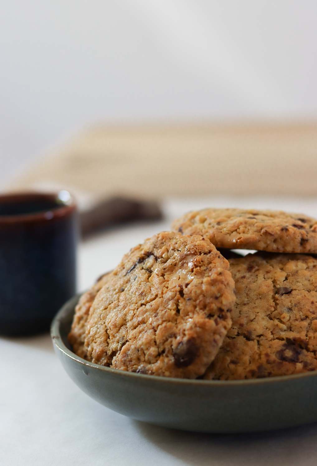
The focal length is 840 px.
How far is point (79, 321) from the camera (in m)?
0.454
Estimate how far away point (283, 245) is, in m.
0.403
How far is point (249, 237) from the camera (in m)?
0.399
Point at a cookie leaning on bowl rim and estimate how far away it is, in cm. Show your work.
Pixel: (163, 308)
Endpoints: (97, 363), (221, 257)
Size in pixels = sqrt((221 - 97)^2 + (363 - 257)^2) = 163 px
Actual size: about 7.8 cm
Depth = focal length * actual size / size in pixels = 840 * 7.8 / 163 = 40.2 cm
